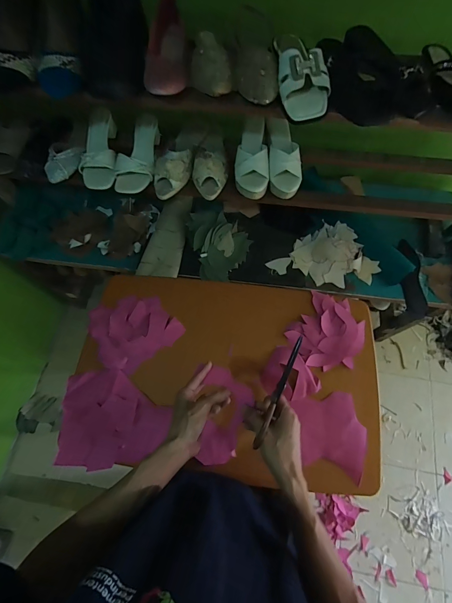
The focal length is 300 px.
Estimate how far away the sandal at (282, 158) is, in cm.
73.7
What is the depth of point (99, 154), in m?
0.734
